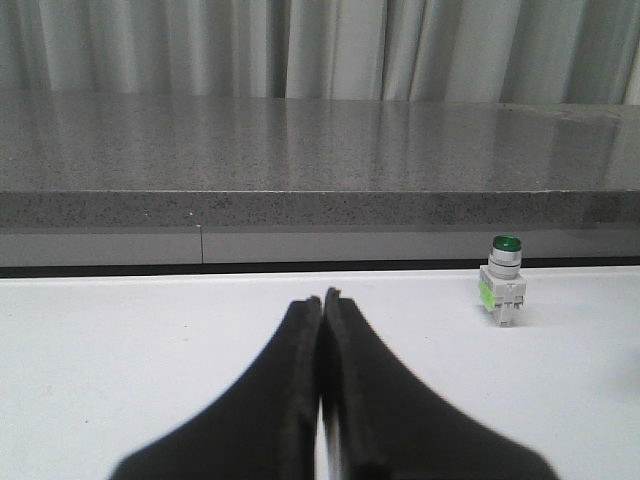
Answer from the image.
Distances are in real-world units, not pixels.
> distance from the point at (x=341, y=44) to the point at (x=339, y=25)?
Approximately 39 mm.
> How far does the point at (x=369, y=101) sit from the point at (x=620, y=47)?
It's about 613 mm.
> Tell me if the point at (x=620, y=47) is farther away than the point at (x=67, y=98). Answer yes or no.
yes
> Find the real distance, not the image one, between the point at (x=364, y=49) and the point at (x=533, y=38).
~429 mm
